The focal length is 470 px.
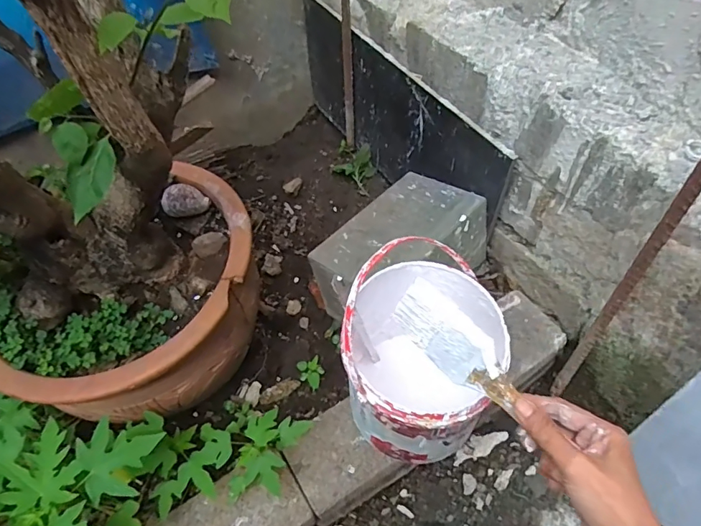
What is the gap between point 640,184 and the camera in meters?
0.530

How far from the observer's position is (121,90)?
0.371m

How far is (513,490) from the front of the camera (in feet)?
2.279

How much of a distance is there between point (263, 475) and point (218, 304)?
209 mm

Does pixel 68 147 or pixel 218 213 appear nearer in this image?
pixel 68 147

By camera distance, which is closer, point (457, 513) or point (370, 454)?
point (370, 454)

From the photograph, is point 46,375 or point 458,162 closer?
point 46,375

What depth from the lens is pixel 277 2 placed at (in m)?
0.967

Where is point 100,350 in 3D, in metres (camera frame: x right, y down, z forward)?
(-0.296, 0.104, 0.563)

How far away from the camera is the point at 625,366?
2.102ft

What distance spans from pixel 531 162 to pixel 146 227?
1.710ft

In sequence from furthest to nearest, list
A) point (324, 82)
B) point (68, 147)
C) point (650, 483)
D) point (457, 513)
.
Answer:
point (324, 82), point (457, 513), point (650, 483), point (68, 147)

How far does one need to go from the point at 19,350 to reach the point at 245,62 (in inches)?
28.34

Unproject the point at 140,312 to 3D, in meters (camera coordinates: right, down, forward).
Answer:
(-0.264, 0.062, 0.596)

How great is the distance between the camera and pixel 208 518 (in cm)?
58.0

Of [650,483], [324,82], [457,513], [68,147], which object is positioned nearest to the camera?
[68,147]

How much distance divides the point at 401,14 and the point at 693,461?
0.747 m

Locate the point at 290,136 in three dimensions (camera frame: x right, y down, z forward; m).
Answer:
(-0.149, -0.313, 1.178)

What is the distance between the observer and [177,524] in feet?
1.899

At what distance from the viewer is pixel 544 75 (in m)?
0.601

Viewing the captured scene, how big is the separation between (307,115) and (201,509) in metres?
0.890

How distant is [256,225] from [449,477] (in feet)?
1.917

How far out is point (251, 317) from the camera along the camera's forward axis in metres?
0.666
